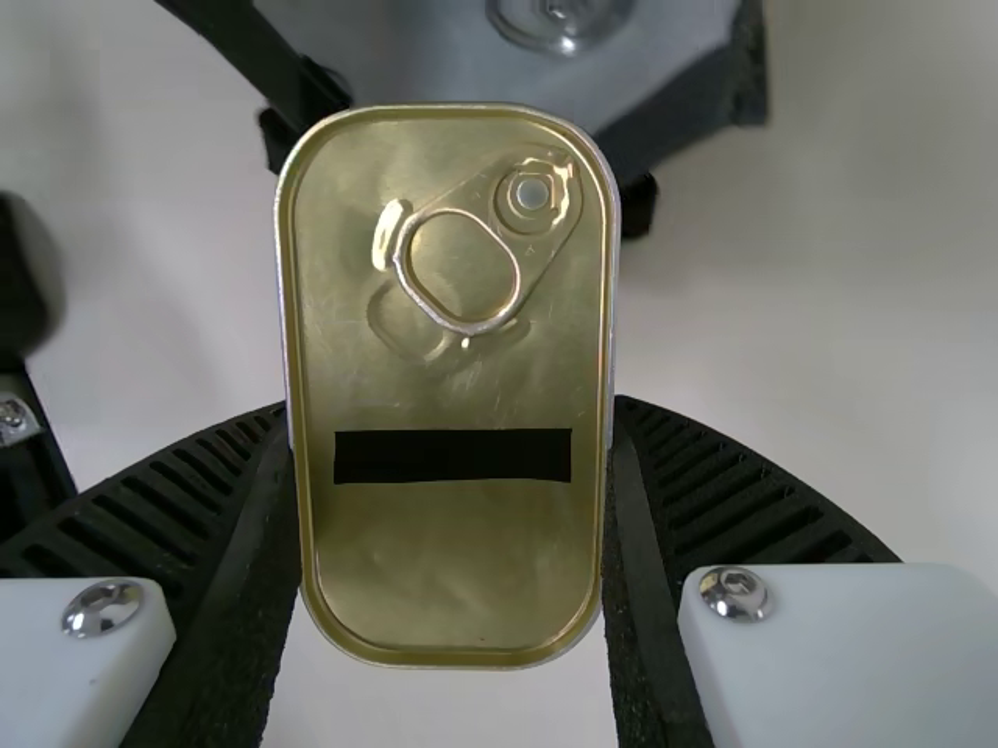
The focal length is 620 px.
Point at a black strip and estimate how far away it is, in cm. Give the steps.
Position in the image: (452, 457)
Endpoints: (334, 457), (569, 455)
Apparent size = √((569 - 334)² + (457 - 455)²) = 235 px
True size ≈ 3.9 cm
Distance from the camera = focal length · true size / apparent size = 620 · 3.9 / 235 = 10.3 cm
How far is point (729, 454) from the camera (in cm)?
9.6
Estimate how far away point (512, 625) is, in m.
0.106
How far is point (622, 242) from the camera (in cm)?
27.6
